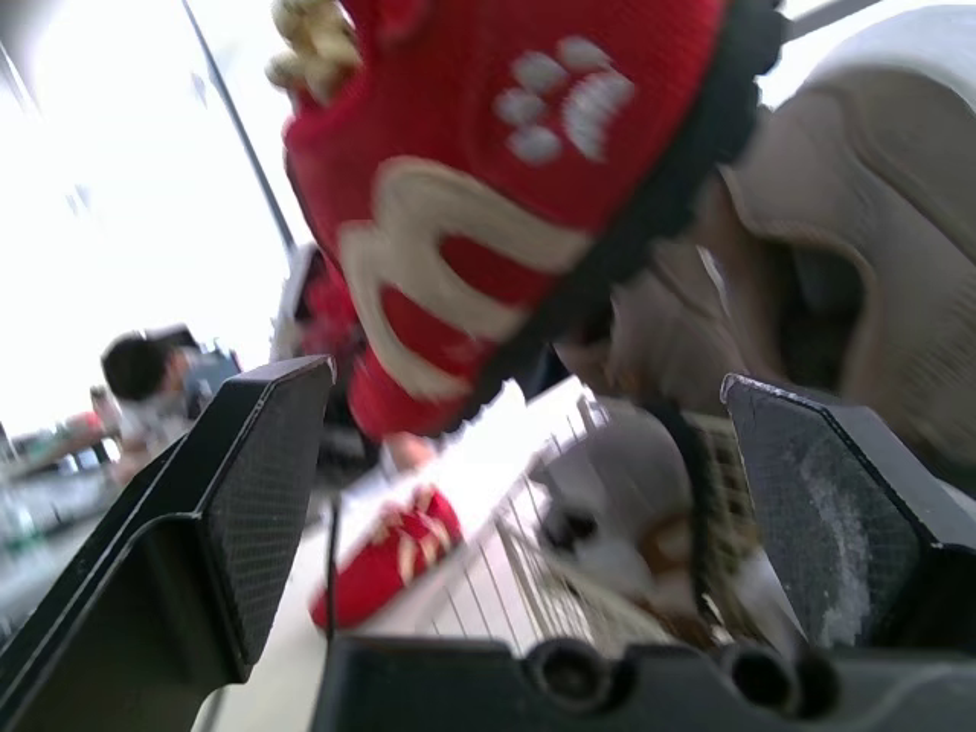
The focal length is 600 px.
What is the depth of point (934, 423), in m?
0.18
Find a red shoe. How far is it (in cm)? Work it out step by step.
Position in the image: (415, 537)
Opposite edges: (371, 539), (407, 584)
Apparent size = √((407 − 371)² + (584 − 539)²) = 58 px
Physical size ≈ 5.3 cm
Distance = focal length × physical size / apparent size = 600 × 5.3 / 58 = 54.8 cm
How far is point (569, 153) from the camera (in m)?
0.11
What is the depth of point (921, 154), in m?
0.16
